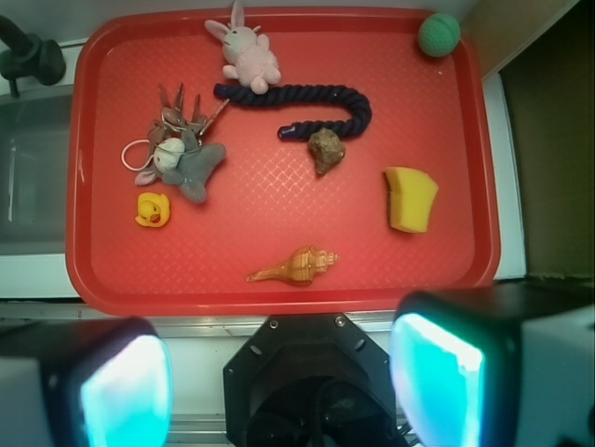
How wide do my fingers need to spread to hold the rock, in mm? A rough figure will do.
Answer:
26
Checking: how far is the ball near (440, 33) from the bunny near (253, 65), in mm? A rough figure will do.
Answer:
180
